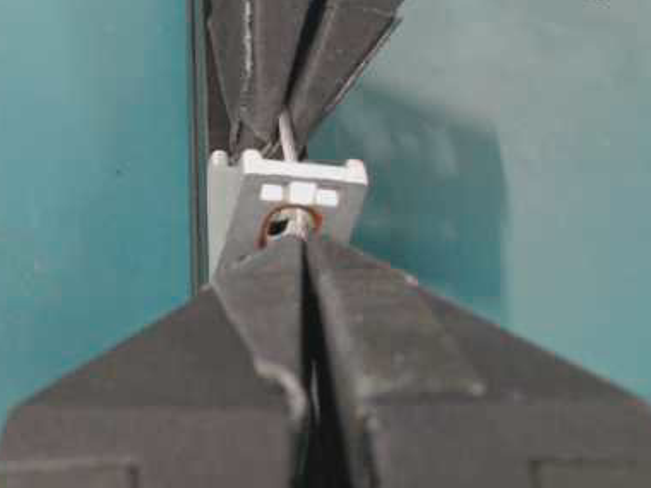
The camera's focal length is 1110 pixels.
1. Along the optical axis, what's the offset from pixel 619,473 to pixel 88,194? [mm] Number only.
162
2. Pixel 459,113 and pixel 619,473: distance? [mm] Number only.
217
3. How far is it from pixel 518,434 over to pixel 88,194? [mm] Number only.
172
4. What is the depth value of pixel 518,434? [mm] Number only.
79
